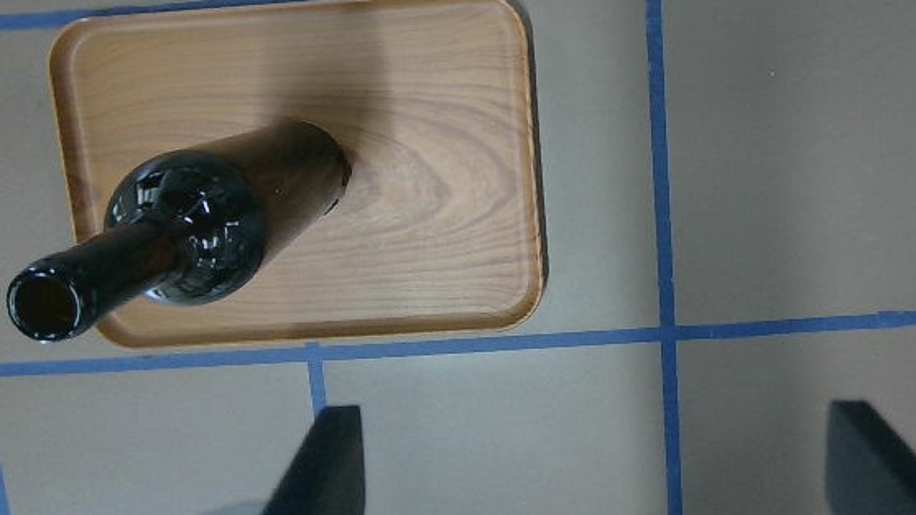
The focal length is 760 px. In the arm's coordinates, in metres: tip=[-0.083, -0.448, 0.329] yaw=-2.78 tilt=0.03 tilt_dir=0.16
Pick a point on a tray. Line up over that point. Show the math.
Tray: at (430, 245)
Spot straight below the gripper: (570, 180)
Gap right in the picture ≈ -0.095 m
Gap up in the picture ≈ -0.042 m
Picture right, in the arm's axes = (cos(yaw), sin(yaw)) = (cos(-2.78), sin(-2.78)) = (-0.935, -0.354)
Picture up, in the arm's axes = (-sin(yaw), cos(yaw)) = (0.354, -0.935)
Move = gap right × picture right + gap up × picture up = -0.095 × (-0.935, -0.354) + (-0.042) × (0.354, -0.935) = (0.074, 0.073) m
Goal = tip + move = (-0.083, -0.448) + (0.074, 0.073) = (-0.009, -0.375) m
Length of the move = √(0.074² + 0.073²) = 0.104 m
Lined up before moving (within 0.02 m)? 0.104 ≥ 0.02, so no
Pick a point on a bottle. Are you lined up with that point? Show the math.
Bottle: at (203, 213)
Spot straight below the gripper: (570, 180)
Gap right in the picture ≈ -0.165 m
Gap up in the picture ≈ 0.014 m (as if seen from straight overhead; perspective puts the point's pixel below the landing spot)
Picture right, in the arm's axes = (cos(yaw), sin(yaw)) = (cos(-2.78), sin(-2.78)) = (-0.935, -0.354)
Picture up, in the arm's axes = (-sin(yaw), cos(yaw)) = (0.354, -0.935)
Move = gap right × picture right + gap up × picture up = -0.165 × (-0.935, -0.354) + 0.014 × (0.354, -0.935) = (0.159, 0.045) m
Goal = tip + move = (-0.083, -0.448) + (0.159, 0.045) = (0.076, -0.403) m
Length of the move = √(0.159² + 0.045²) = 0.165 m
Lined up (within 0.02 m)? 0.165 ≥ 0.02, so no
